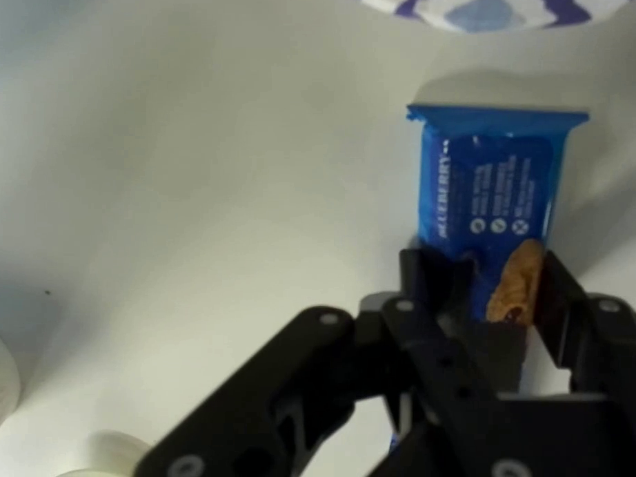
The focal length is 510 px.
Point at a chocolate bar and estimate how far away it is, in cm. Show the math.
Pixel: (492, 174)
Endpoints: (488, 319), (498, 109)
Size in the image = sqrt((498 - 488)^2 + (319 - 109)^2) = 210 px
Actual size ≈ 6.3 cm
Distance = focal length * actual size / size in the image = 510 * 6.3 / 210 = 15.3 cm
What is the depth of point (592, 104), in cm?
14.8
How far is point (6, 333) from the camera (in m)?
0.184
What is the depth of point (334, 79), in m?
0.147
